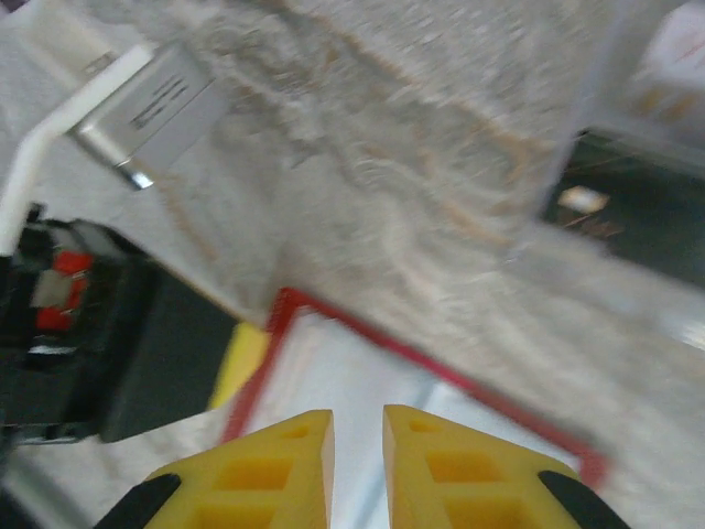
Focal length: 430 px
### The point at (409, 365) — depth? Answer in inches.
Roughly 7.8 inches.

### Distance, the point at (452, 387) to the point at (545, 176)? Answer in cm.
~9.8 centimetres

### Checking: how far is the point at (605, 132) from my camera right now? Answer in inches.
Somewhere near 6.6 inches.

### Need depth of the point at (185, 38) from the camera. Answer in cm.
About 24.2 centimetres from the camera.

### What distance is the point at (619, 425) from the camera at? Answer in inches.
Approximately 6.6 inches.

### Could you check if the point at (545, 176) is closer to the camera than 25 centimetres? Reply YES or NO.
YES

